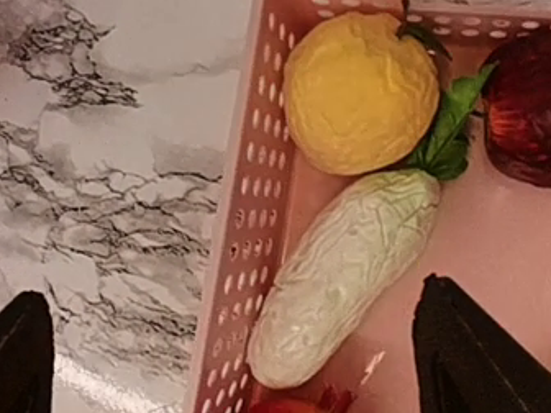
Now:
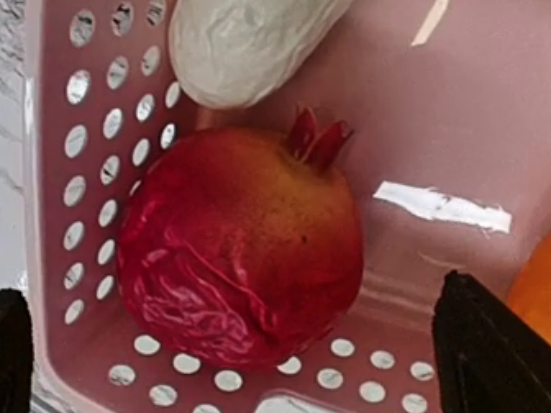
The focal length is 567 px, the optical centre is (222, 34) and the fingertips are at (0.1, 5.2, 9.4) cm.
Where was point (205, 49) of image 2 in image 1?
[277, 357]
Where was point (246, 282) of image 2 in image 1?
out of view
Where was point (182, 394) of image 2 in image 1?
out of view
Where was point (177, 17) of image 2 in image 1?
[257, 338]
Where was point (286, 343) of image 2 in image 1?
out of view
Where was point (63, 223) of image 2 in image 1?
out of view
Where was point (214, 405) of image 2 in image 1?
out of view
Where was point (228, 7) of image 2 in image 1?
[294, 336]
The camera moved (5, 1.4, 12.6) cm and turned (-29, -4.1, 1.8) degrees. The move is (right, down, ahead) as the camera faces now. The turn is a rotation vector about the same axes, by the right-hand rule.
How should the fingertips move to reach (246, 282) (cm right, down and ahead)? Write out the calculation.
Match in image 1: out of view, so can't triangulate
Estimated depth ~ 12.6 cm
Right of the camera ~ 0.6 cm
Down from the camera ~ 5.9 cm
Offset = (right, down, depth) - fingertips = (0.6, 5.9, 12.6) - (0.1, 5.2, 9.4) = (0.5, 0.7, 3.2) cm
Is that point where the fingertips would close? no
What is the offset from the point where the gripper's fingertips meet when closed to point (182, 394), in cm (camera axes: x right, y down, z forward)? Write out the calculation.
Match in image 1: out of view, so can't triangulate
Estimated depth ~ 14.8 cm
Right of the camera ~ -1.2 cm
Down from the camera ~ 10.9 cm
Offset = (right, down, depth) - fingertips = (-1.2, 10.9, 14.8) - (0.1, 5.2, 9.4) = (-1.3, 5.7, 5.4) cm
Is that point where the fingertips would close? no
